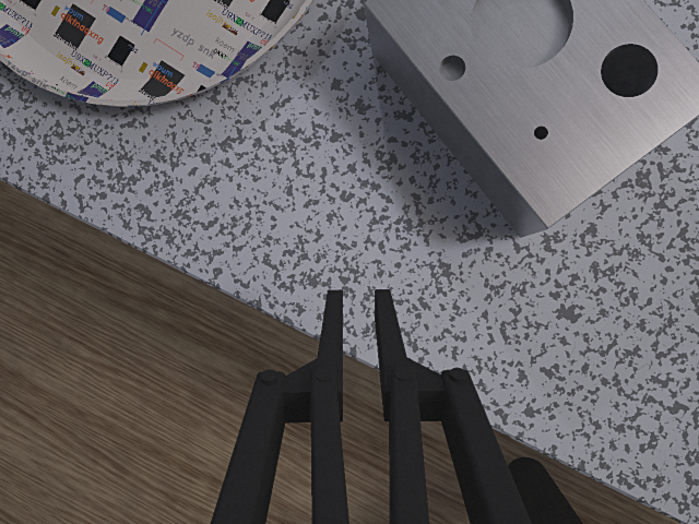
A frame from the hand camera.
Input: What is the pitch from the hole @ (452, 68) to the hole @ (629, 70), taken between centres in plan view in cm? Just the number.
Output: 7
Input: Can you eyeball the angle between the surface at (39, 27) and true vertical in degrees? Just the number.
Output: 90
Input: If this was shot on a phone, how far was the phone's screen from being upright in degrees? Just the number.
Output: 83
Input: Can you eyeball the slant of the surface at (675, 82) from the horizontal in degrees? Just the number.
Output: 0
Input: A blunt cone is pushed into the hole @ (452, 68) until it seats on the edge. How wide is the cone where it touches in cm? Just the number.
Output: 1
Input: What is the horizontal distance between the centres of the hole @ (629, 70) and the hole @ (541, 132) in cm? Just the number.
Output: 4
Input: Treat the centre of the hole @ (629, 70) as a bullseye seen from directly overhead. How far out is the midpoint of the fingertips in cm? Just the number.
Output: 15
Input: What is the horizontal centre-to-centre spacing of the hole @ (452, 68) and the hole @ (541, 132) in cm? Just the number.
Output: 5
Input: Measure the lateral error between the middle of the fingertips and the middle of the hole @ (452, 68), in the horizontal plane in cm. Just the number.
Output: 11
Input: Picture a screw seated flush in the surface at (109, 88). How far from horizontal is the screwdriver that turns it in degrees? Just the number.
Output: 65
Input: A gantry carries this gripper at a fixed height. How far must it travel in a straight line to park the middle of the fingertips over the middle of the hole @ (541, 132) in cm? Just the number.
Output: 10
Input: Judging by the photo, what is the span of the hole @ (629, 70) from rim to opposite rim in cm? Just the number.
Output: 2
